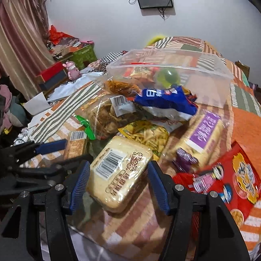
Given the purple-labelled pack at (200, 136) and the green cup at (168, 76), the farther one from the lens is the green cup.
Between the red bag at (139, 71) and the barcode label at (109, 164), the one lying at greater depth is the red bag.
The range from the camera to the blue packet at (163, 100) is 14.2 centimetres.
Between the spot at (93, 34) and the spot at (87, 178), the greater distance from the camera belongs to the spot at (93, 34).
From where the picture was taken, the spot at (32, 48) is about 103.3 centimetres away.
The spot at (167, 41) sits 57.2 centimetres from the camera.
